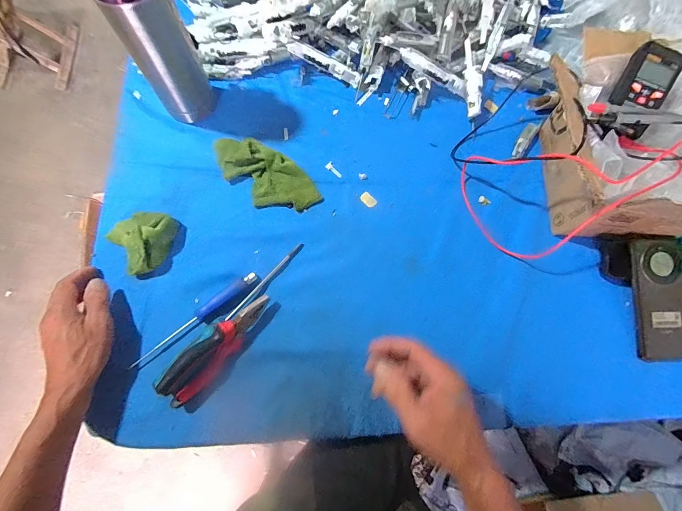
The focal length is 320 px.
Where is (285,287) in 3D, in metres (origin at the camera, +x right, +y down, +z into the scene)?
(-0.078, 0.045, 0.453)

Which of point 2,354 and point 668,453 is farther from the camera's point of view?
point 2,354

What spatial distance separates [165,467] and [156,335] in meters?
0.77

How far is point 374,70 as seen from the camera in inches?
20.84

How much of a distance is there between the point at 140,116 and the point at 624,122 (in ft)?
2.27

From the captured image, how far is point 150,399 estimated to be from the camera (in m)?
0.40

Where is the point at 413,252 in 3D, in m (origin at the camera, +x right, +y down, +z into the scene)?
(0.106, -0.004, 0.473)

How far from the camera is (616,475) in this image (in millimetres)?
843

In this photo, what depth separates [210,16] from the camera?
0.54m

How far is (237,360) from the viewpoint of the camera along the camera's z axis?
418mm

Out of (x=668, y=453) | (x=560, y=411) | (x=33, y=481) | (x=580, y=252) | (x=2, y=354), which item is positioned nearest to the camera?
(x=33, y=481)

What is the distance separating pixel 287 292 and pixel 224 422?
0.584 ft

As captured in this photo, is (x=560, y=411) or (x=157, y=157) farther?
(x=157, y=157)

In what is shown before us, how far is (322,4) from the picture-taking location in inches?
20.09

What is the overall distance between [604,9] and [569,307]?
18.51 inches

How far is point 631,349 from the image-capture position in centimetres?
44.0

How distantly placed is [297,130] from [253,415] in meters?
0.42

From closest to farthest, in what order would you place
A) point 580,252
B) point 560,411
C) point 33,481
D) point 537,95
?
point 33,481 < point 560,411 < point 580,252 < point 537,95

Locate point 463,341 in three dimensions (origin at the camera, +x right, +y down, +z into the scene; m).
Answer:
(0.165, 0.117, 0.437)

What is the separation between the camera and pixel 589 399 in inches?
16.60

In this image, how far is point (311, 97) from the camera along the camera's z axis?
546mm

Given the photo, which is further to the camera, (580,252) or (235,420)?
(580,252)

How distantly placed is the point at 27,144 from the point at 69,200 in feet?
1.04
